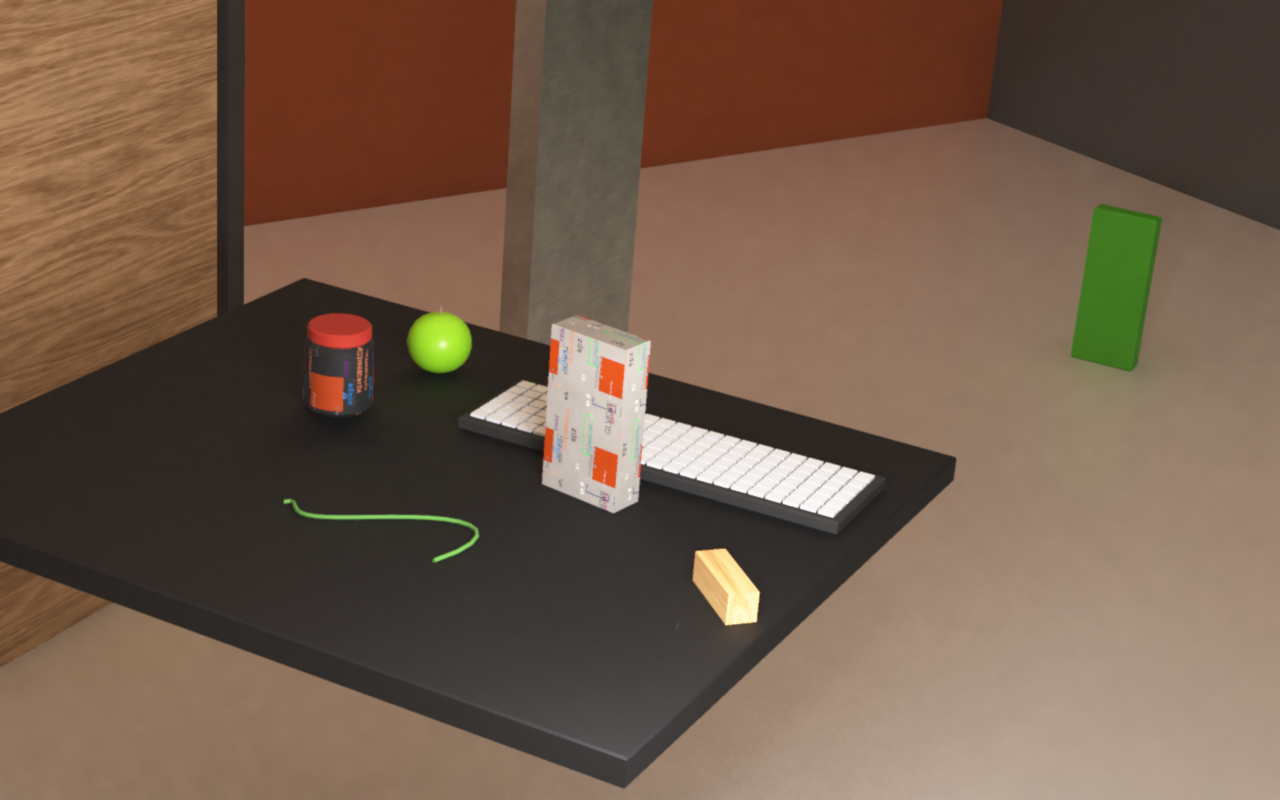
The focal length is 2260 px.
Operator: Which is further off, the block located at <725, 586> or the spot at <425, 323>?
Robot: the spot at <425, 323>
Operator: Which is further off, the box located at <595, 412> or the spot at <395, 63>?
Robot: the spot at <395, 63>
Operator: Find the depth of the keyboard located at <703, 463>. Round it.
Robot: 2.3 m
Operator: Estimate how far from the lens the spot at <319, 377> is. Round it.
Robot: 2.4 m
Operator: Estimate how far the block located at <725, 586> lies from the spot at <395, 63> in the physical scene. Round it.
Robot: 3.3 m
